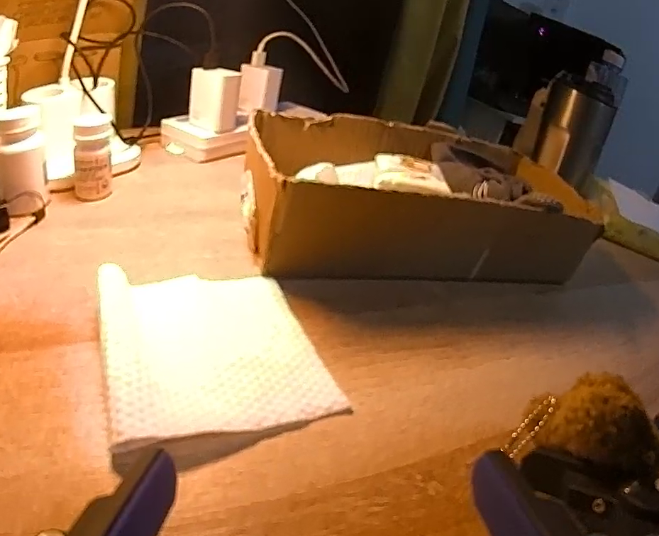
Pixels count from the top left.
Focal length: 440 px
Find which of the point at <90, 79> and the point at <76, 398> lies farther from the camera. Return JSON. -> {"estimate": "point at <90, 79>"}
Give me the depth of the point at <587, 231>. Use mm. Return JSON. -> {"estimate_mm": 290}
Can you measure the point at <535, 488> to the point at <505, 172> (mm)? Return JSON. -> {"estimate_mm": 322}
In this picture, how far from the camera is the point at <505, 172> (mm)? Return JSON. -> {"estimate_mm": 392}
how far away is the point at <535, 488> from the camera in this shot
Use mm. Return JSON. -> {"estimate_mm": 139}
